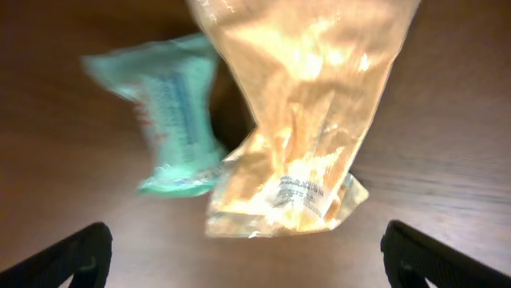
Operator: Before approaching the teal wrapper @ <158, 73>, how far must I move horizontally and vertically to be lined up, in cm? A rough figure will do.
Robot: 6 cm left, then 4 cm up
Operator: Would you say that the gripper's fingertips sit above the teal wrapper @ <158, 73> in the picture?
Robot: no
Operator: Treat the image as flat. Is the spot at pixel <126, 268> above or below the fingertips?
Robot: below
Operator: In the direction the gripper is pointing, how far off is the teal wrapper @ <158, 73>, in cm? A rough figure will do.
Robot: 10 cm
